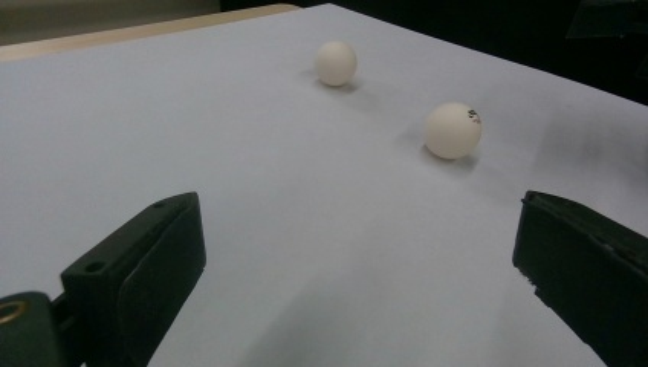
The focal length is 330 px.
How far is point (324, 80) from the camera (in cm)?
30.5
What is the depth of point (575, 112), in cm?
33.4
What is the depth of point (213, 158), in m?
0.215
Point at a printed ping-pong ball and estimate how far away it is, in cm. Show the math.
Location: (453, 132)
Edges: (453, 103), (453, 158)
Span in the image = 158 - 103 = 55 px
Actual span: about 3.8 cm
Distance from the camera = focal length * actual span / span in the image = 330 * 3.8 / 55 = 22.8 cm
